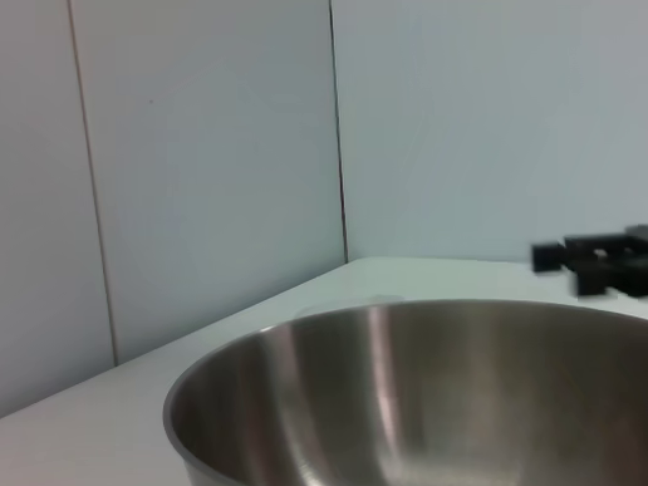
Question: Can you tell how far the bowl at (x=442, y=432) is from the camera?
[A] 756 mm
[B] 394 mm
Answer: [B]

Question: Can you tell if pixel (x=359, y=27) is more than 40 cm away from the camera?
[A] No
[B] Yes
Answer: [B]

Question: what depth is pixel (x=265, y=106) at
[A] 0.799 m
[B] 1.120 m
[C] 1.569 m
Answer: [A]

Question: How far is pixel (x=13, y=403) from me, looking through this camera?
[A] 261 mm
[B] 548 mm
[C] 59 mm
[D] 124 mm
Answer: [B]

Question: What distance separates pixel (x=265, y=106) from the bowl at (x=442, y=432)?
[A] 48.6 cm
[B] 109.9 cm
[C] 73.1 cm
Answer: [A]

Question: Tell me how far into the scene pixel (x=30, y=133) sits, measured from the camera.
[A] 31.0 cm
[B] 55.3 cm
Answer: [B]

